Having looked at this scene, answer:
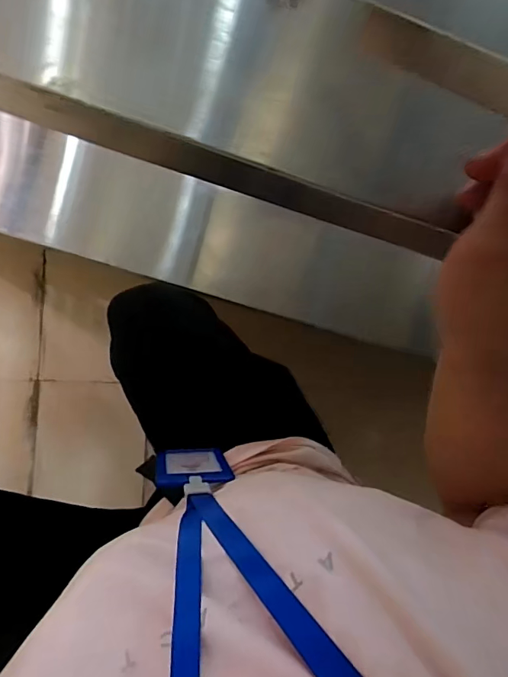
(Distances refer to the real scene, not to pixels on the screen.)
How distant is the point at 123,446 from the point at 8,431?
20.0 centimetres

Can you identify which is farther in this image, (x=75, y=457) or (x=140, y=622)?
(x=75, y=457)

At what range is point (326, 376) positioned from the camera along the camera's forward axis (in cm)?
89.2

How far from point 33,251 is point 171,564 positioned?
2.228ft

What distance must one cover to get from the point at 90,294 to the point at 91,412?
212mm

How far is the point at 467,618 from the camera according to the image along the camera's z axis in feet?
0.615

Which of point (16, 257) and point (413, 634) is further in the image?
point (16, 257)

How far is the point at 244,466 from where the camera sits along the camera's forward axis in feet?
1.458

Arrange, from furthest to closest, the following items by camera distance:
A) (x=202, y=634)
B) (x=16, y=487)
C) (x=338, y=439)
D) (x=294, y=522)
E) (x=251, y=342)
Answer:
(x=251, y=342) > (x=338, y=439) > (x=16, y=487) > (x=294, y=522) > (x=202, y=634)

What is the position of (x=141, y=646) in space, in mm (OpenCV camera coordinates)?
(-58, 158, 223)

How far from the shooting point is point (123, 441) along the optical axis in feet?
2.577

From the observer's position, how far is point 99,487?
30.67 inches

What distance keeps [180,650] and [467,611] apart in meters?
0.136

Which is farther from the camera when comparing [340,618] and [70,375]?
[70,375]

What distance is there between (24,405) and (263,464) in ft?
1.725

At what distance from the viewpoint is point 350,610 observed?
0.673 ft

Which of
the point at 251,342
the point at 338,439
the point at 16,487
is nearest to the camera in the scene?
the point at 16,487

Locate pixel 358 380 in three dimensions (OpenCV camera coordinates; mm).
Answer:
(199, 80, 826)

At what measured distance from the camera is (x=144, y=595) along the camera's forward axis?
247mm

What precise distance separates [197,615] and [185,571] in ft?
0.099

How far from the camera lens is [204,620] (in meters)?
0.225

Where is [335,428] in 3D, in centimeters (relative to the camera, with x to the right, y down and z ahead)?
(16.9, 18.8, 90.2)

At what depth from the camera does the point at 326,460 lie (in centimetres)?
50.9
